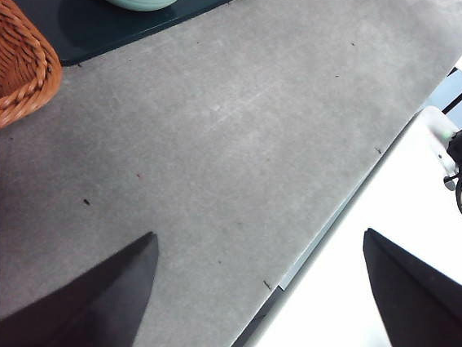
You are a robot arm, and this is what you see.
[request] Relative to the TCP, is the tray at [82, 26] off to the right?
[reply] no
[request] In gripper coordinates, how is the wicker basket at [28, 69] offset from the fingertips (m)? Just the number. Use signs: + is left and up and forward.
[reply] [0.157, 0.035, 0.147]
[request] Distance from the jaw tips to the tray along the approach axis (m)? Just the number.
[reply] 0.247
[request] As the gripper's camera sees it, which way, up or down, to aim at the tray?
[reply] up
